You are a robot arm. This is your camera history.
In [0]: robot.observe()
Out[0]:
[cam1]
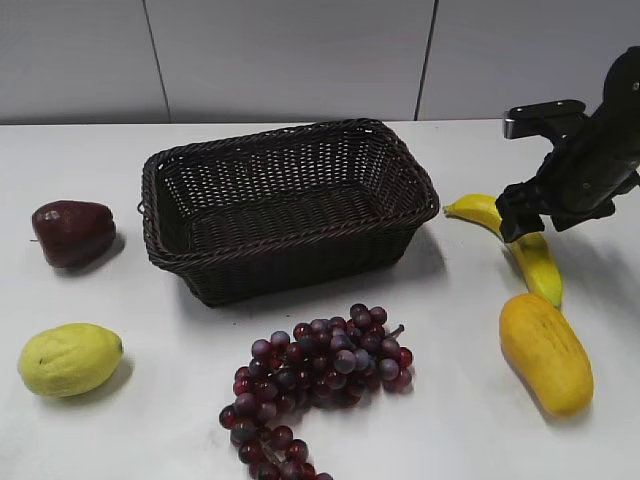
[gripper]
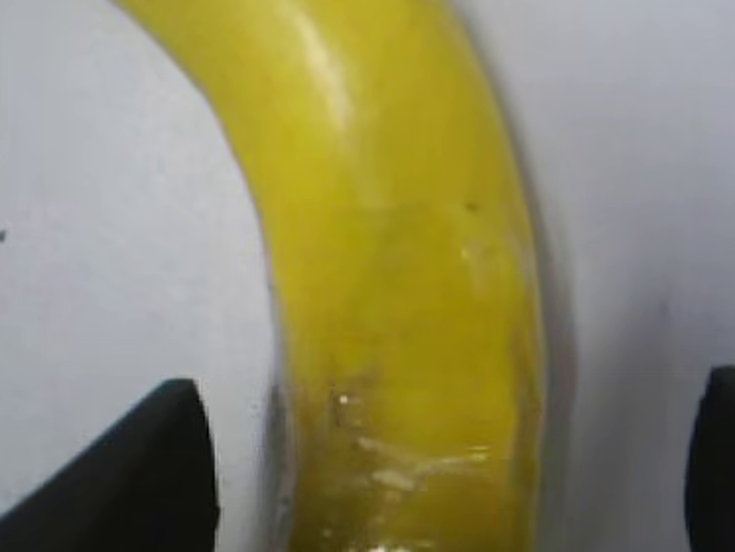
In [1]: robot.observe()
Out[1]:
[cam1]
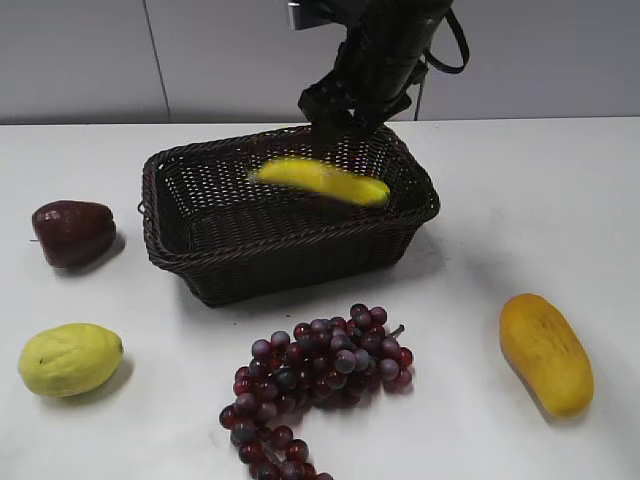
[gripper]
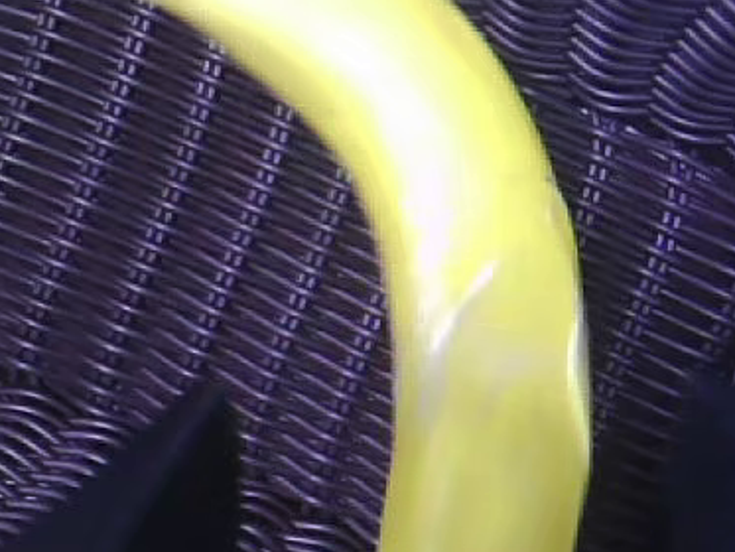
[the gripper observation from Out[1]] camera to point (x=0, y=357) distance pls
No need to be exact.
The distance between the lens and point (x=0, y=357) is 27 cm.
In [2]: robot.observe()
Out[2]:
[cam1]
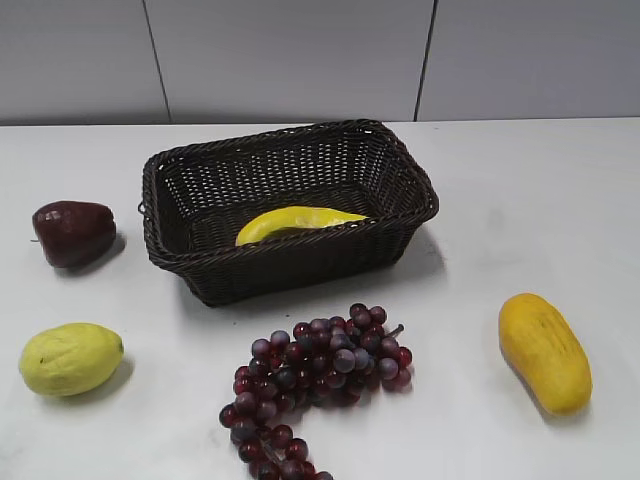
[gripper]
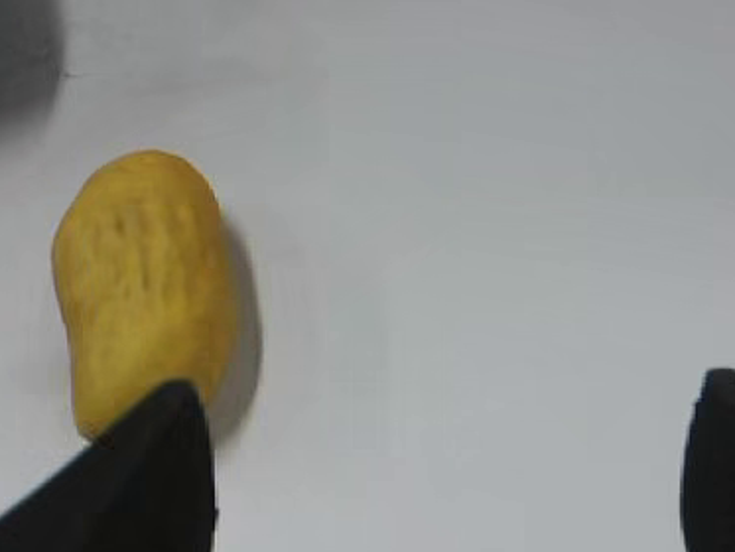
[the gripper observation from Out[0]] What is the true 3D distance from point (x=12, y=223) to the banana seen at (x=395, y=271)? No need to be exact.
A straight line from point (x=12, y=223) to the banana seen at (x=395, y=271) would be 6 cm long.
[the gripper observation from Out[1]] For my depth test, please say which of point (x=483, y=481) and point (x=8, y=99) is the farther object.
Of point (x=483, y=481) and point (x=8, y=99), the more distant from the viewpoint is point (x=8, y=99).
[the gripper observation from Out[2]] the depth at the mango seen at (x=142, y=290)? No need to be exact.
Along the camera's viewing axis, the mango seen at (x=142, y=290) is 34 cm out.
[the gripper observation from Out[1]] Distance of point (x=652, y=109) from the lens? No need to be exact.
Point (x=652, y=109) appears at a camera distance of 22 cm.
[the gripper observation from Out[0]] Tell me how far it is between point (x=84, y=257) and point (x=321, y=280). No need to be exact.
The distance from point (x=84, y=257) to point (x=321, y=280) is 5 cm.
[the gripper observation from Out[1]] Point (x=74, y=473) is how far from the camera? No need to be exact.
The scene depth at point (x=74, y=473) is 24 cm.
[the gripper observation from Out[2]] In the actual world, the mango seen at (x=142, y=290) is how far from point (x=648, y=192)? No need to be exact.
From the mango seen at (x=142, y=290) to point (x=648, y=192) it is 22 cm.
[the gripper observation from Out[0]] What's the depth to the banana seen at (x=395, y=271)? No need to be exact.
The photo places the banana seen at (x=395, y=271) at a depth of 11 cm.
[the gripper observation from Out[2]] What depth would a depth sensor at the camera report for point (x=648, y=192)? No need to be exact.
Relative to the camera, point (x=648, y=192) sits at a depth of 41 cm.
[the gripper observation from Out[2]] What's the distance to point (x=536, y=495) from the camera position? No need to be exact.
The distance between the lens and point (x=536, y=495) is 34 cm.
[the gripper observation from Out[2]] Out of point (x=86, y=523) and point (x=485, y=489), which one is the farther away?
Checking point (x=86, y=523) against point (x=485, y=489), the farther from the camera turns out to be point (x=485, y=489).
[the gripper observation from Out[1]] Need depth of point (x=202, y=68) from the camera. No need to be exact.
Judging by eye, point (x=202, y=68) is 25 cm from the camera.
